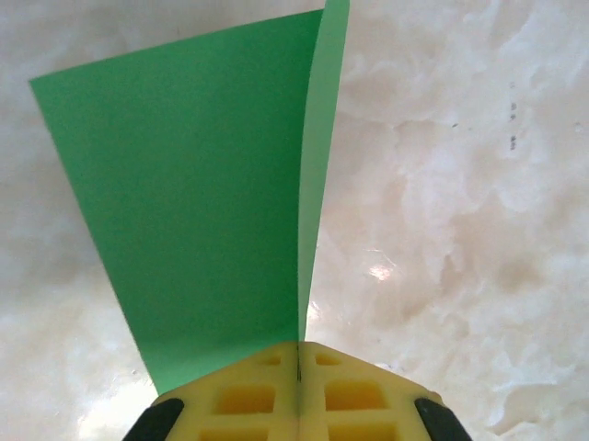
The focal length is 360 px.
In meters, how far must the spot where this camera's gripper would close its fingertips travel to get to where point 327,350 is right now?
0.013

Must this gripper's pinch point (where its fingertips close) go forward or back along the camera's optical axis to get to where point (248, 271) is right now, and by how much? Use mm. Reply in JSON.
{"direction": "forward", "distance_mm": 28}

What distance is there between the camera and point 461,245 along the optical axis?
0.167 m

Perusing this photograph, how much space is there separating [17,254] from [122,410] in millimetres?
69

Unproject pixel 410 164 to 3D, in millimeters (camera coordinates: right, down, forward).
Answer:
(49, -25, 153)

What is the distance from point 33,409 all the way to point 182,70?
0.128 metres

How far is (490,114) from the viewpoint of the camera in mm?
159

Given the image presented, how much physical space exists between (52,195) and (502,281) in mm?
196

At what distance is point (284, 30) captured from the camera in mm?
112

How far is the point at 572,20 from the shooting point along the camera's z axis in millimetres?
163

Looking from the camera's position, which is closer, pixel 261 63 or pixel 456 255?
pixel 261 63

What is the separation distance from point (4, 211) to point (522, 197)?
21.1 cm

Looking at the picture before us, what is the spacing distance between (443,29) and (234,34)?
91mm

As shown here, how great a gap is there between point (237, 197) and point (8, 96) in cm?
7.6

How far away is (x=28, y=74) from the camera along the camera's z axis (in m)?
0.110

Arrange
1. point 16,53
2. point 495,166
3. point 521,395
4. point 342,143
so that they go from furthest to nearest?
point 521,395
point 495,166
point 342,143
point 16,53

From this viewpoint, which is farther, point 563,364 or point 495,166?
point 563,364

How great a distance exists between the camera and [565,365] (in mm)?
202

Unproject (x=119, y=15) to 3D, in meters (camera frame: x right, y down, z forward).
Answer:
(-0.056, -0.067, 0.114)

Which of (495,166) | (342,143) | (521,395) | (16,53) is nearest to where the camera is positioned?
(16,53)

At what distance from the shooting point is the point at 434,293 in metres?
0.168

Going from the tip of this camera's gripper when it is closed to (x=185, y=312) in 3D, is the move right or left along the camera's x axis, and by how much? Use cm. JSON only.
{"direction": "left", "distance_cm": 3.8}

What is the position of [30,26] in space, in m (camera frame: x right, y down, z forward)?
(-0.080, -0.060, 0.108)

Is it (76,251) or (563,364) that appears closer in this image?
(76,251)

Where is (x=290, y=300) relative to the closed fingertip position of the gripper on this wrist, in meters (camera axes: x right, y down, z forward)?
(-0.002, -0.009, 0.030)

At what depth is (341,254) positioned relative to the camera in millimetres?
151

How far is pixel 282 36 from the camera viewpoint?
11.1 cm
